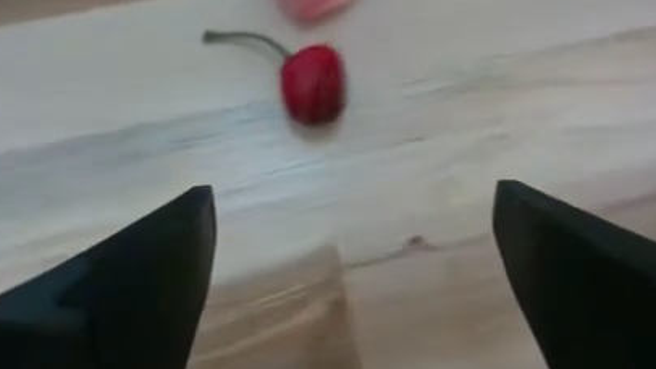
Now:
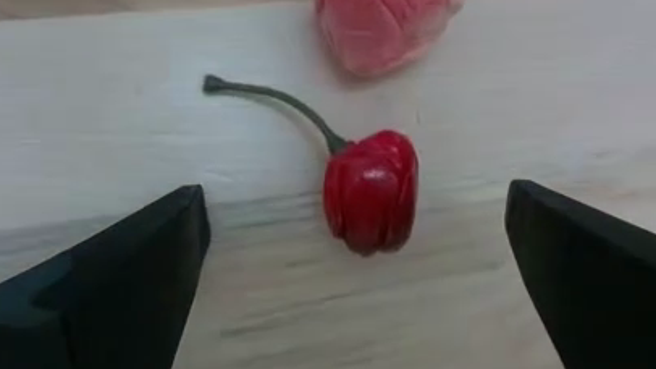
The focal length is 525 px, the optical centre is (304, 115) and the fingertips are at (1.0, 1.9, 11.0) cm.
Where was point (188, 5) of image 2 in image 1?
out of view
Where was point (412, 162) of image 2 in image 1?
[335, 61]
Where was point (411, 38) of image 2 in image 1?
out of view
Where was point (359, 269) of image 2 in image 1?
[315, 146]
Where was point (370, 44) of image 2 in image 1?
out of view
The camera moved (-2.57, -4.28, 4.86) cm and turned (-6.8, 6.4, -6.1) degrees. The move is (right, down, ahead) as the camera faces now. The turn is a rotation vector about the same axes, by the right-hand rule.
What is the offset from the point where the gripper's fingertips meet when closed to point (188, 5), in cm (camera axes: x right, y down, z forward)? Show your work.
Same point in image 1: out of view, so can't triangulate
Estimated depth ≈ 11.5 cm
Right of the camera = (x - centre x) · depth / focal length = (188 - 304) · 11.5 / 525 = -2.5 cm
Down from the camera = (y - centre y) · depth / focal length = (5 - 115) · 11.5 / 525 = -2.4 cm
From the fingertips = (right, down, depth) - fingertips = (-2.5, -2.4, 11.5) - (1.0, 1.9, 11.0) = (-3.5, -4.3, 0.5) cm
Between the fingers? no
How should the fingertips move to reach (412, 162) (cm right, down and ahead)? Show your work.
Same point in image 1: (335, 61)
Lens distortion: small
With the camera's turn undone = (335, 61) rotated by (6.8, -6.4, 6.1) degrees = (285, -2)
Disparity in y = -2 - 162 = -164 px
Pixels from centre = -2 - 115 = -117 px
Depth = (focal length · move down - pixels from centre · move ahead) / disparity = (525 · (-4.28) - (-117) · 4.86) / (-164) = (-2247 - (-568.62)) / (-164) = -1678.38 / (-164) = 10.2 cm
Right of the camera = (x - centre x) · depth / focal length = (412 - 304) · 10.2 / 525 = 2.1 cm
Down from the camera = (y - centre y) · depth / focal length = (162 - 115) · 10.2 / 525 = 0.9 cm
From the fingertips = (right, down, depth) - fingertips = (2.1, 0.9, 10.2) - (1.0, 1.9, 11.0) = (1.1, -1.0, -0.8) cm
Between the fingers? maybe
